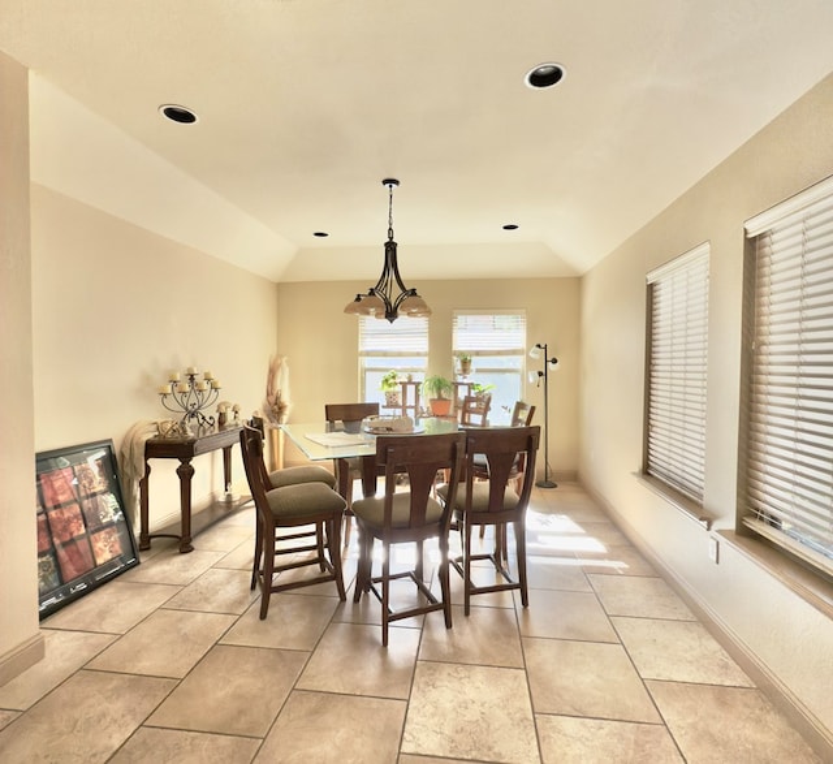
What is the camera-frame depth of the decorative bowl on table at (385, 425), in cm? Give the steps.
Opposite edges: (363, 425), (414, 425)
Physical size parallel to the image plane ≈ 36.1 cm
Size in the image = 414 - 363 = 51 px
Focal length ≈ 460 px
Distance = focal length × physical size / size in the image = 460 × 36.1 / 51 = 325.6 cm
